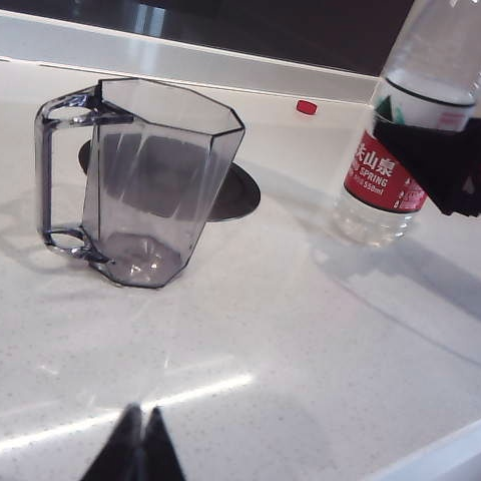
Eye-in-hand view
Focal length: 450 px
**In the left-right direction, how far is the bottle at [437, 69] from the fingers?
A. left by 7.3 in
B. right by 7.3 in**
B. right by 7.3 in

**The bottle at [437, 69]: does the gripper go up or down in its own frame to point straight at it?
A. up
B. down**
A. up

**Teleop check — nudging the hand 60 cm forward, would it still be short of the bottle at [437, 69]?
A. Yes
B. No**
B. No

